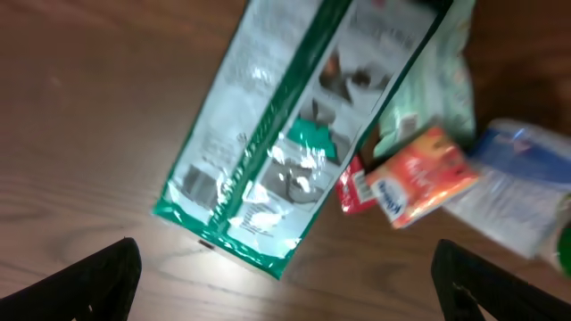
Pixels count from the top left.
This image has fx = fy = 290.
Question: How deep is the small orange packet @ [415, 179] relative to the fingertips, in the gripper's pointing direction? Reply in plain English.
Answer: Ignoring sideways offset, the small orange packet @ [415, 179] is ahead of the fingertips along the approach axis by 130 mm.

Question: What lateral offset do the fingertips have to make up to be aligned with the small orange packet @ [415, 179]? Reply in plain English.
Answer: The TCP must translate sideways to align with the small orange packet @ [415, 179], by 104 mm right.

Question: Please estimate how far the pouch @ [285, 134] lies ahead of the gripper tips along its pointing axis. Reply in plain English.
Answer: Depth-wise, along the approach, the pouch @ [285, 134] lies in front of the fingers by 154 mm.

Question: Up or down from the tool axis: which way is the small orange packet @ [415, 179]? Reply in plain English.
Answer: In gripper coordinates, pointing straight at the small orange packet @ [415, 179] requires the gripper to move down.

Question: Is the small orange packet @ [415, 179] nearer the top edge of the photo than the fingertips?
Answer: Yes.

